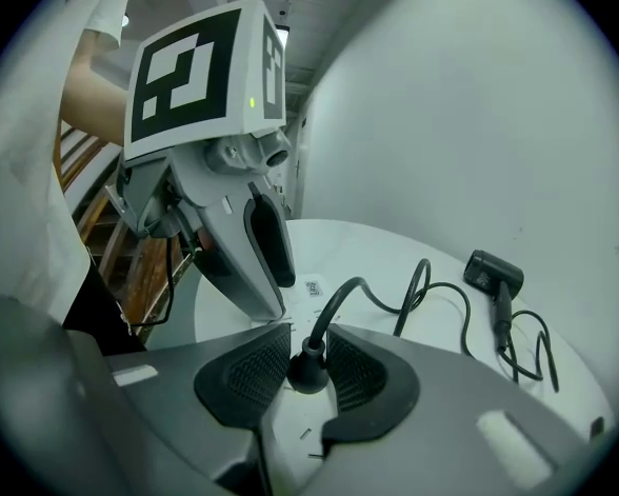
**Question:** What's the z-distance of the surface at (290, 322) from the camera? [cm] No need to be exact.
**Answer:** 13

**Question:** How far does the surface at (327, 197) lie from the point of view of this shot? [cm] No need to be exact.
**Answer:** 142

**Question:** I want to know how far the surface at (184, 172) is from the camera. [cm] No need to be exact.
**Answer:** 7

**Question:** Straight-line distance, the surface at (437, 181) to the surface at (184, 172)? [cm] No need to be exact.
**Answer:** 63

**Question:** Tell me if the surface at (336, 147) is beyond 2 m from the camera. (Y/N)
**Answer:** N

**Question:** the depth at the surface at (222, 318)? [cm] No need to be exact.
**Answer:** 15

